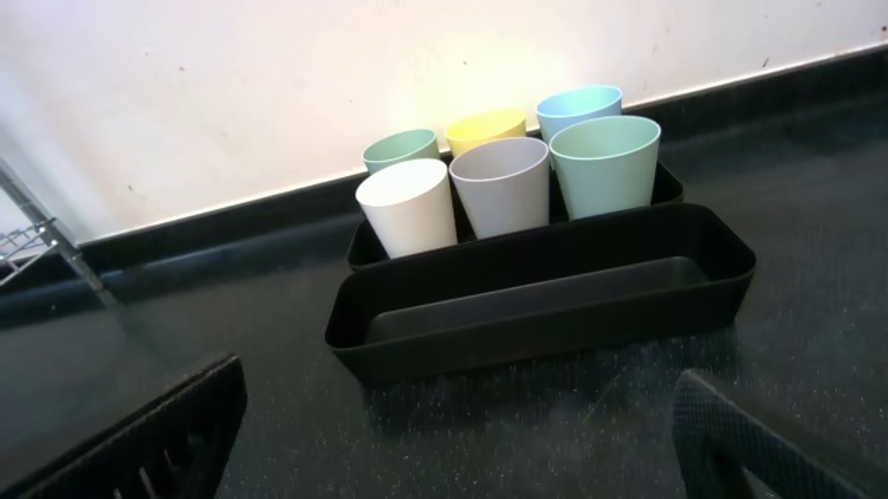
Query: What would the black tray seen at (x=627, y=276) measure tip to tip? Tell me briefly.
Result: Probably 25.9 cm.
Query: Could you tell me whether the teal cup seen at (x=597, y=180) would fit into a gap 14 cm wide? (yes/no)
Result: yes
Query: Distance between the yellow cup seen at (x=489, y=122) and the teal cup seen at (x=597, y=180) please
Answer in a sentence.
Result: It's about 16.9 cm.
Query: how far away is the teal cup seen at (x=597, y=180) from the camera in this shot
Answer in a sentence.
Result: The depth is 31.3 cm.
Query: Of the black tray seen at (x=627, y=276) and the yellow cup seen at (x=489, y=122), which sits deeper in the scene? Answer in a sentence.
Result: I think the yellow cup.
